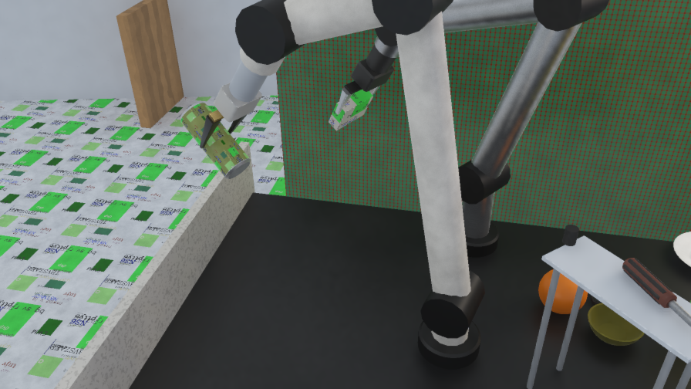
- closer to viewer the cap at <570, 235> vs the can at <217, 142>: cap
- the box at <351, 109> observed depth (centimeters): 134.9
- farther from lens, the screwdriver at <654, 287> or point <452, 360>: point <452, 360>
